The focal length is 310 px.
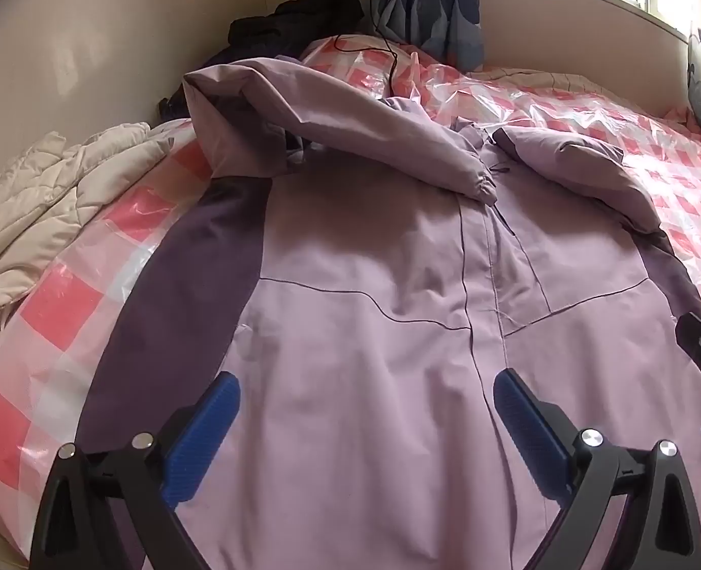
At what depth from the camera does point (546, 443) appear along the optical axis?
0.224 ft

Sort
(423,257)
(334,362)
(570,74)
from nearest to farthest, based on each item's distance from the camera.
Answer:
(334,362) → (423,257) → (570,74)

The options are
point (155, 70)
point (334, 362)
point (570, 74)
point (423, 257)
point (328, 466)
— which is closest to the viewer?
point (328, 466)

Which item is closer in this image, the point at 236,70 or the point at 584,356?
the point at 584,356

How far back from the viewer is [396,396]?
146 mm

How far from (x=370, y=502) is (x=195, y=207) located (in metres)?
0.210

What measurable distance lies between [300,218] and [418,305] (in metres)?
0.107

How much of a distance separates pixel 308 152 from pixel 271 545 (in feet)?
1.012

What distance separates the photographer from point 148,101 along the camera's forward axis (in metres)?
0.494

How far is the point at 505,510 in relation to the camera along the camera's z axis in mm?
101

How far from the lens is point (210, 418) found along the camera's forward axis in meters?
0.089

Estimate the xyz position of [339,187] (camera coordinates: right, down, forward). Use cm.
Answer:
(-1.0, -8.1, 25.4)

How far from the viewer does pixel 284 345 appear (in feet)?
0.531

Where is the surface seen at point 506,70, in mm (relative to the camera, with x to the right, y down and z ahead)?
(427, -611, 654)

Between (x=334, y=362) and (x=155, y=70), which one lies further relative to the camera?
(x=155, y=70)

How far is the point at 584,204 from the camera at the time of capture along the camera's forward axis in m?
0.241

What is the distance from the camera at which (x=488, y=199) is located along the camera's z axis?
8.86 inches

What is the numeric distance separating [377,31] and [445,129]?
67.1cm

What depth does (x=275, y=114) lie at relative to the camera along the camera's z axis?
0.204 m

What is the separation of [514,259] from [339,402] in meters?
0.155

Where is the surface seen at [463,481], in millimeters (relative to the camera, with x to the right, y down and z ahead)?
(50, 88, 114)

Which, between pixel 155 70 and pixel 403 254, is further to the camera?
pixel 155 70

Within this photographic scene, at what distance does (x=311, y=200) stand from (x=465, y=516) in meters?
0.230
